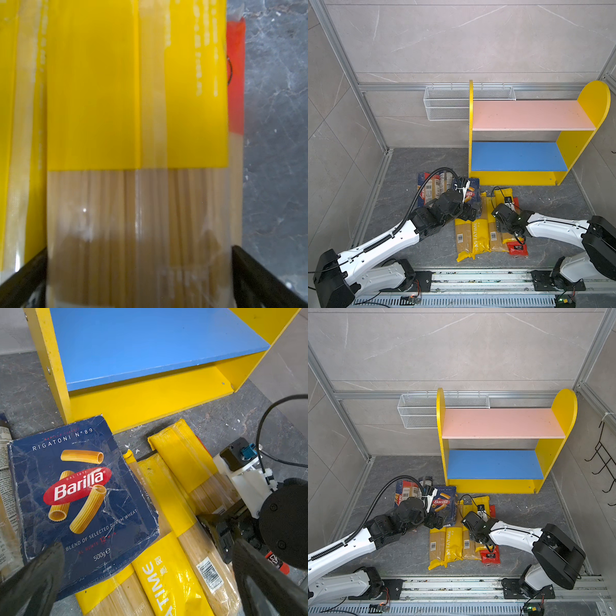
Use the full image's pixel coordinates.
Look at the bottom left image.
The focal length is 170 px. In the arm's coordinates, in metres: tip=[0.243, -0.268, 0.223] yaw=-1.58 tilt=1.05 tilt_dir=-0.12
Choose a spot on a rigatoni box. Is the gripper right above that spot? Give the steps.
Rigatoni box: at (79, 494)
Spot straight below the gripper: (126, 563)
Error right in the image ≈ -0.065 m
Error up in the image ≈ 0.072 m
Image right, in the arm's axes = (cos(yaw), sin(yaw)) = (cos(-1.58), sin(-1.58)) = (-0.009, -1.000)
Image up, in the arm's axes = (-sin(yaw), cos(yaw)) = (1.000, -0.009)
Move = error right * image right + error up * image up = -0.065 * (-0.009, -1.000) + 0.072 * (1.000, -0.009) = (0.073, 0.064) m
New position = tip + move = (0.243, -0.268) + (0.073, 0.064) = (0.316, -0.204) m
Length of the move = sqrt(0.073^2 + 0.064^2) = 0.097 m
Lined up (within 0.02 m)? 0.097 >= 0.02, so no
